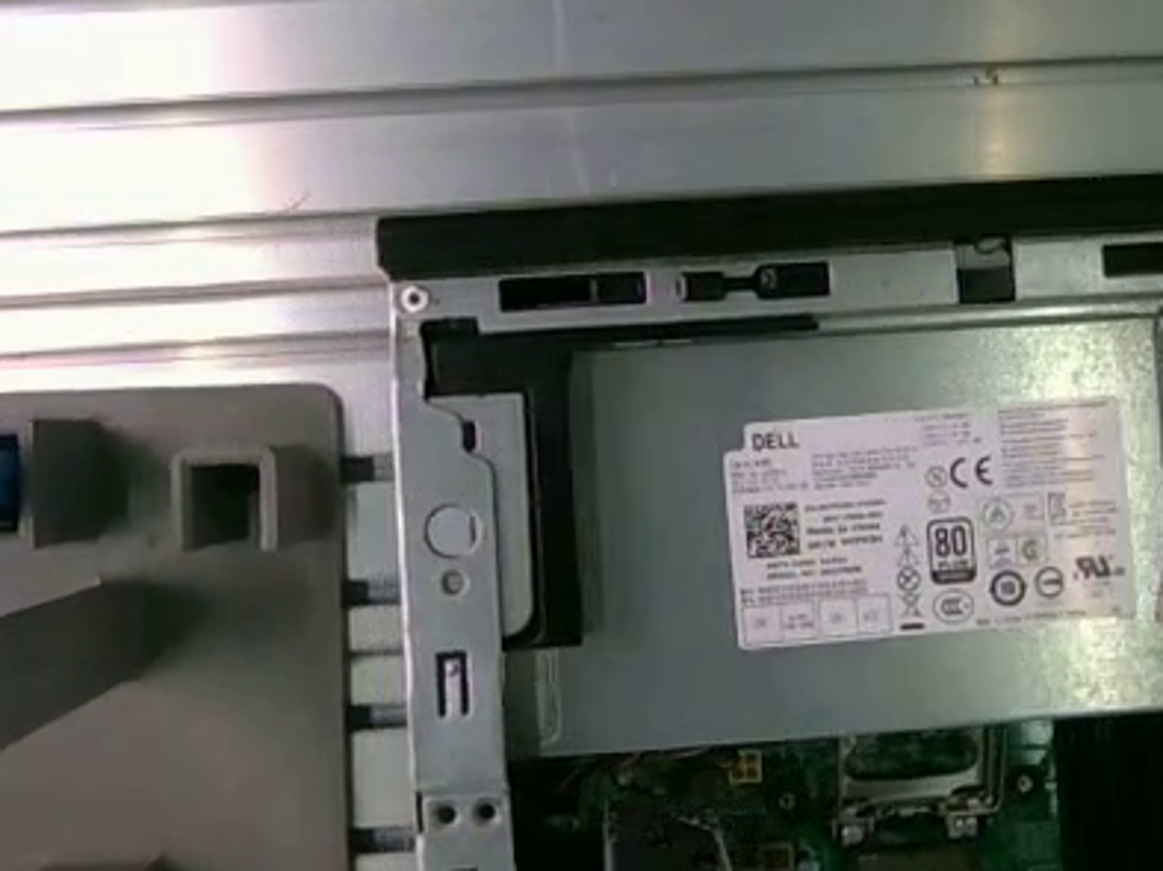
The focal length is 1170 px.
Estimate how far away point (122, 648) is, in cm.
35.2
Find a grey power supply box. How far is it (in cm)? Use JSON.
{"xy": [892, 529], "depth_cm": 22.1}
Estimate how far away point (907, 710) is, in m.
0.221
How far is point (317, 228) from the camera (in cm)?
37.8
